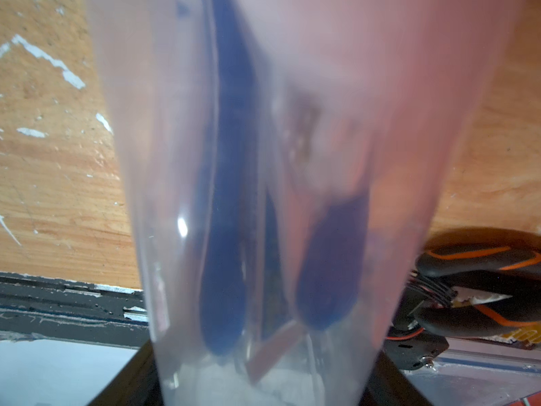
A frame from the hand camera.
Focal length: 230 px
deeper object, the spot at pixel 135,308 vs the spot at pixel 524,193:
the spot at pixel 135,308
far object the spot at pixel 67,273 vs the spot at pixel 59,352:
the spot at pixel 59,352
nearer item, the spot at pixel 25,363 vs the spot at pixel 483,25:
the spot at pixel 483,25
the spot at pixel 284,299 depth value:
14.6 centimeters
